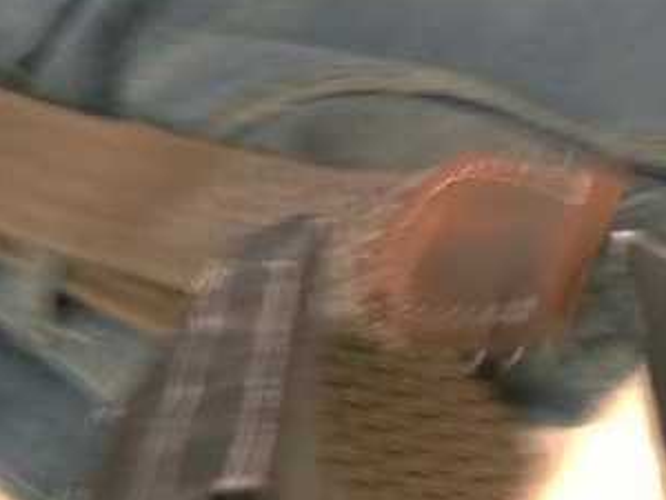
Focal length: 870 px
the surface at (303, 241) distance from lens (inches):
3.6
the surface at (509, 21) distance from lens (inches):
7.7
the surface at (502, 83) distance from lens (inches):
7.4
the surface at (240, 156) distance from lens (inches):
7.9
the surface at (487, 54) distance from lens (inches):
7.6
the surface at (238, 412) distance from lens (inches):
2.6
